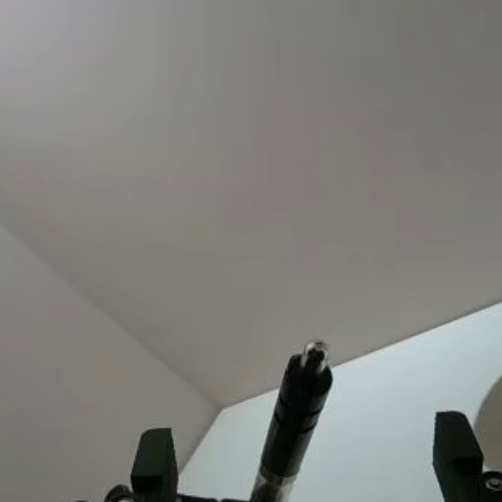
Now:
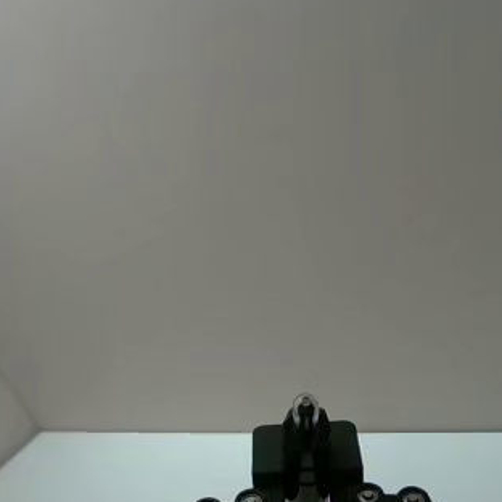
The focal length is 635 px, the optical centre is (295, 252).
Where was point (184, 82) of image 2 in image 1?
[248, 16]
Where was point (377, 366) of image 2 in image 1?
[496, 234]
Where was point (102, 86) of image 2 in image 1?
[179, 46]
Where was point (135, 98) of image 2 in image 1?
[211, 47]
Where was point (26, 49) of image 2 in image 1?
[108, 36]
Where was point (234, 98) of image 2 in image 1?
[296, 15]
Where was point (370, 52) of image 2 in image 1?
out of view
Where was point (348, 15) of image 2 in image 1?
out of view
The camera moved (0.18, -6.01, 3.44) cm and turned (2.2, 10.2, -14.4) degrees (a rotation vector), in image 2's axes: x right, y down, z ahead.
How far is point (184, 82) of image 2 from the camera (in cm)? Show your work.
In image 1: (248, 16)
Lens distortion: small
Without the rotation = (248, 16) rotated by (-2.2, -10.2, 14.4) degrees = (193, 20)
Parallax in y = 20 - 82 = -62 px
Pixels from centre = 20 - 252 = -232 px
Depth = (focal length · move down - pixels from centre · move ahead) / parallax = (635 · (-6.01) - (-232) · 3.44) / (-62) = (-3816.35 - (-798.08)) / (-62) = -3018.27 / (-62) = 48.7 cm
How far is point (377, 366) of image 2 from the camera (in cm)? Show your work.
In image 1: (496, 234)
Lens distortion: small
Without the rotation = (496, 234) rotated by (-2.2, -10.2, 14.4) degrees = (374, 293)
Parallax in y = 293 - 366 = -73 px
Pixels from centre = 293 - 252 = 41 px
Depth = (focal length · move down - pixels from centre · move ahead) / parallax = (635 · (-6.01) - 41 · 3.44) / (-73) = (-3816.35 - 141.04) / (-73) = -3957.39 / (-73) = 54.2 cm
